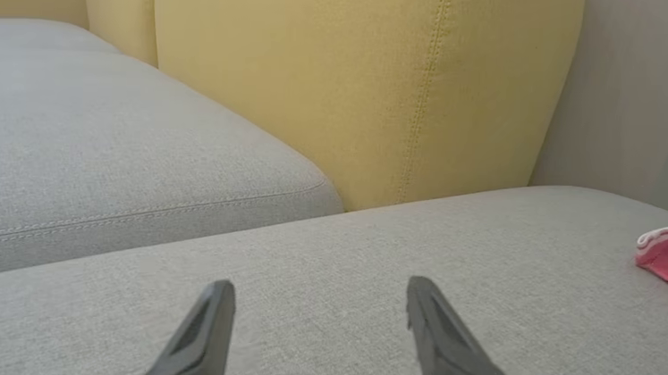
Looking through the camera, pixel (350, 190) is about 642 mm away.
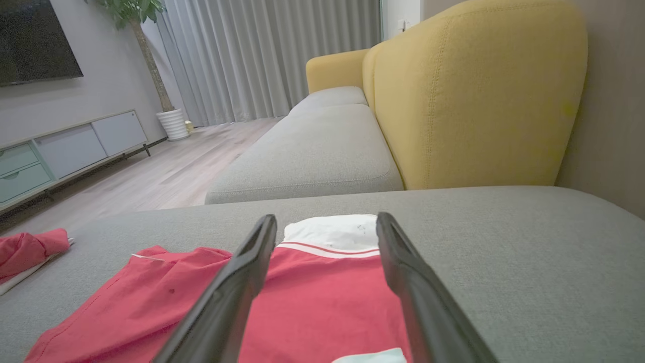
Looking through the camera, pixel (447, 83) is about 465 mm away.
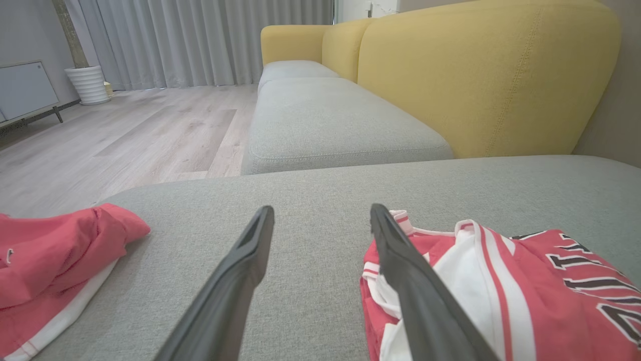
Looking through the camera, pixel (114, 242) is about 234 mm away.
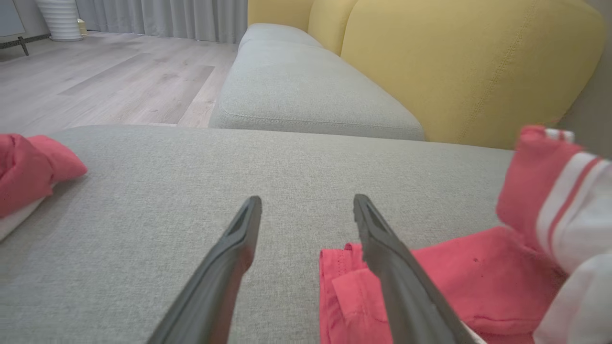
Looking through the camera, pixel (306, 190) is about 256 mm away.
